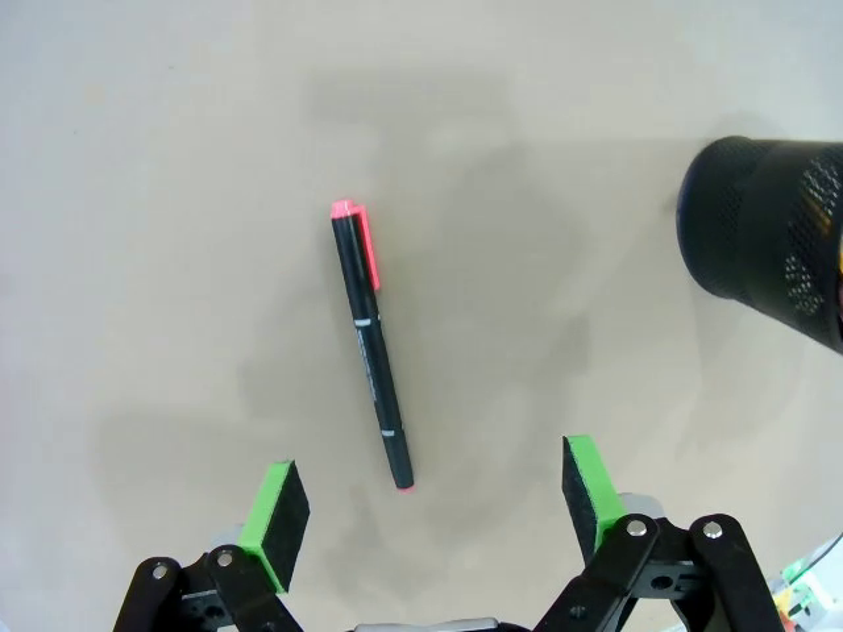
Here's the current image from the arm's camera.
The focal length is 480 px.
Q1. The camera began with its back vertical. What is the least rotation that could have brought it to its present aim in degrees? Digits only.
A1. 73

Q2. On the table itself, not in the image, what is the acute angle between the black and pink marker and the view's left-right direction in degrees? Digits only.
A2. 80

